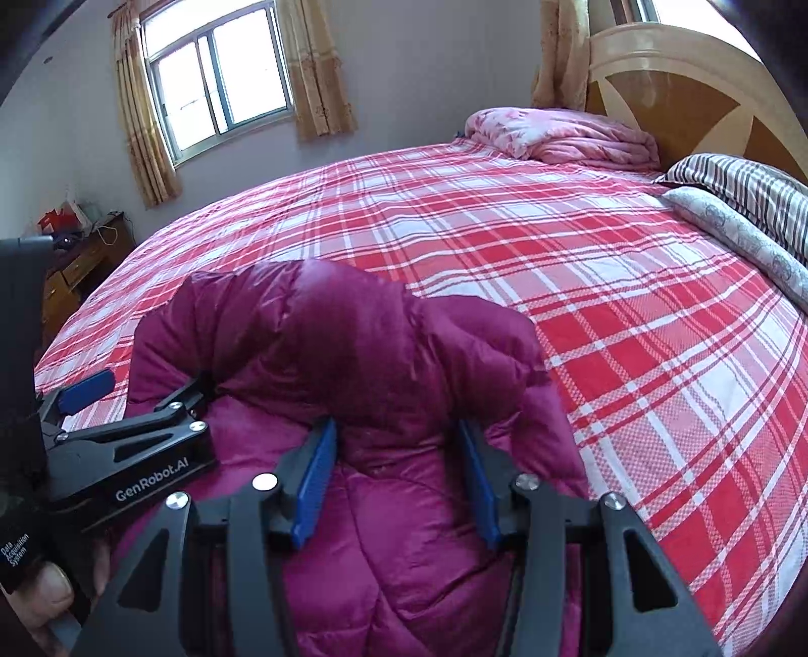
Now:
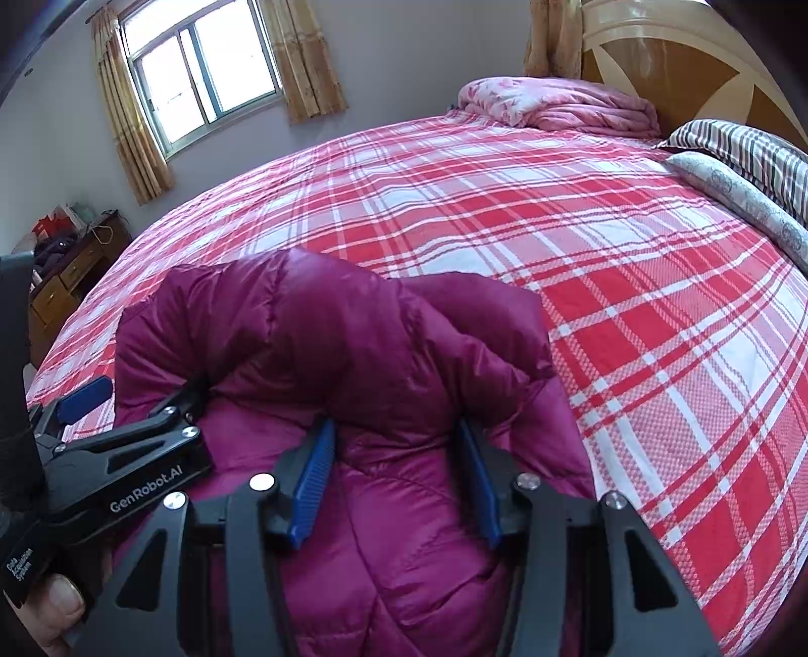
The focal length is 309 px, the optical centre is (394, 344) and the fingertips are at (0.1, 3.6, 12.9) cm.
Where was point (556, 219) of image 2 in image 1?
[554, 256]
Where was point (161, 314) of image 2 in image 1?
[175, 313]
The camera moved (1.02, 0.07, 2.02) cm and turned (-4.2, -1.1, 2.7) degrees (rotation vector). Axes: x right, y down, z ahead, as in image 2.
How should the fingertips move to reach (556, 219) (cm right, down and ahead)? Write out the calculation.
Same point in image 1: (554, 256)
Lens distortion: too large to triangulate
Depth ≈ 24.5 cm
Right of the camera ≈ 15.2 cm
Down from the camera ≈ -11.8 cm
Offset = (right, down, depth) - fingertips = (15.2, -11.8, 24.5) - (0.1, 3.6, 12.9) = (15.1, -15.4, 11.6) cm
Would closing now pinch that exact spot? no
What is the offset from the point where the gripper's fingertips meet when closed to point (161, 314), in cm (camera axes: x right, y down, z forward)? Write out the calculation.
Same point in image 1: (175, 313)
Lens distortion: too large to triangulate
Depth ≈ 13.2 cm
Right of the camera ≈ -12.6 cm
Down from the camera ≈ -1.6 cm
Offset = (right, down, depth) - fingertips = (-12.6, -1.6, 13.2) - (0.1, 3.6, 12.9) = (-12.7, -5.2, 0.3) cm
Would closing now pinch that exact spot? no
